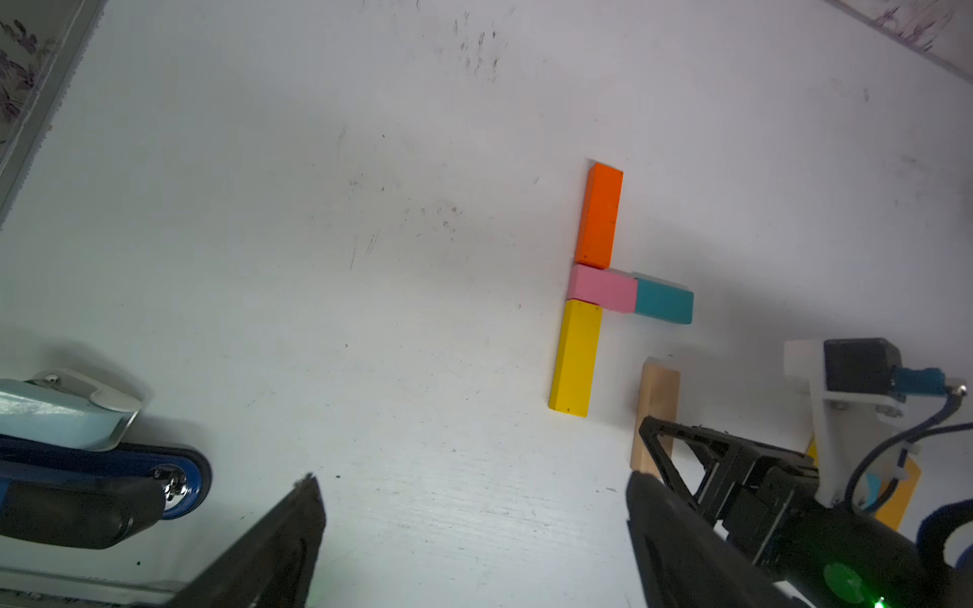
### The teal block at [664, 302], left or right of the fingertips, and how much?
I'd say 6.5 inches right.

### Sideways, where's the orange block at [603, 193] compared to the fingertips?
Around 4.3 inches right.

### Left or right of the claw is the pink block at [603, 288]?
I'd say right.

### Where's the yellow block at [583, 315] relative to the claw, left or right?
right

### Tool tip moves 20 inches along its heading. Still short of the orange block at [603, 193] afterwards?
no

### How far forward along the approach axis does the teal block at [664, 302] sit relative to the gripper's fingertips?
Estimated 8.3 inches.

### What's the depth of the yellow block at [583, 315] in this frame?
That's 11.4 inches.

